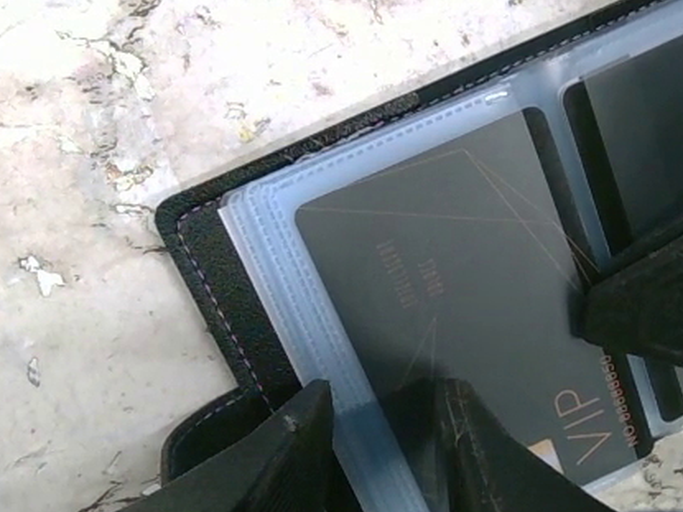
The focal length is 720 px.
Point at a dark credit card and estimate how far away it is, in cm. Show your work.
Position in the image: (438, 242)
Opposite edges: (369, 377), (582, 285)
Apparent size = √((582 - 369)² + (377 - 285)²) = 232 px
Actual size ≈ 5.4 cm
Depth = focal length × actual size / apparent size = 720 × 5.4 / 232 = 16.8 cm
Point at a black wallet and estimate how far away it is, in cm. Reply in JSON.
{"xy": [199, 246], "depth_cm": 14.3}
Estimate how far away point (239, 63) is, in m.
0.141
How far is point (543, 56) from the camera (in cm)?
15.9
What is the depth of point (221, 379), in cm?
15.1
